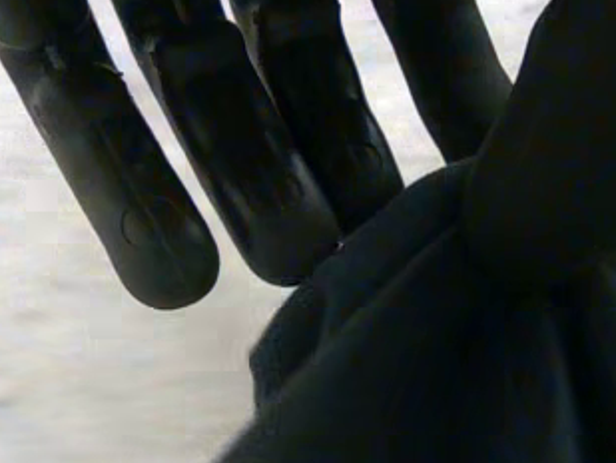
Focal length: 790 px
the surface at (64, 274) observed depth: 22.6 inches
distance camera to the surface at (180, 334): 22.6 inches
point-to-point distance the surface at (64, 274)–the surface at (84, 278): 0.5 inches
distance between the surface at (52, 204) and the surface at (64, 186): 0.7 inches
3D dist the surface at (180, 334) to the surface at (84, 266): 3.3 inches
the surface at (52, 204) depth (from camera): 23.5 inches
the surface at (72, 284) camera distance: 22.5 inches
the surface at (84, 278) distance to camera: 22.7 inches
